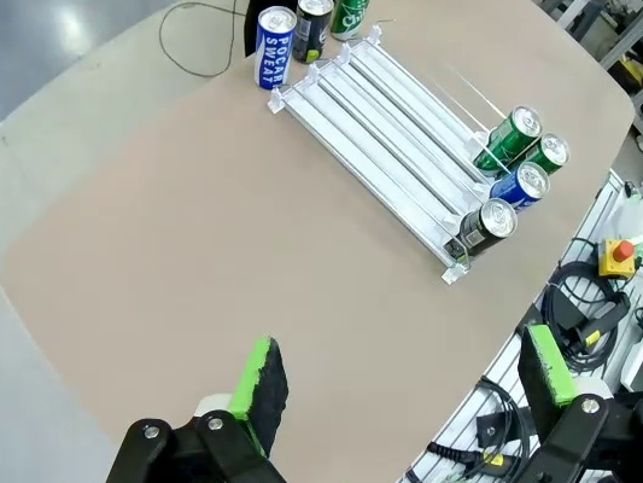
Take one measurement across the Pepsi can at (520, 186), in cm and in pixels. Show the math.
Physical size ≈ 4.9 cm
Edge pixels: (510, 174), (533, 203)
Size in pixels = √((533 - 510)² + (203 - 174)²) = 37 px
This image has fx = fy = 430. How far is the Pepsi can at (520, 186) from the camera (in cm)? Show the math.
Distance from the camera = focal length · physical size / size in pixels = 430 · 4.9 / 37 = 56.9 cm
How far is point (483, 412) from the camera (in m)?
0.734
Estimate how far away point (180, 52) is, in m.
1.632
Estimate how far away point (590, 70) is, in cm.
89.3
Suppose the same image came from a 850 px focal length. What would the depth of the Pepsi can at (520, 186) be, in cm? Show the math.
Distance from the camera = focal length · physical size / size in pixels = 850 · 4.9 / 37 = 112.6 cm
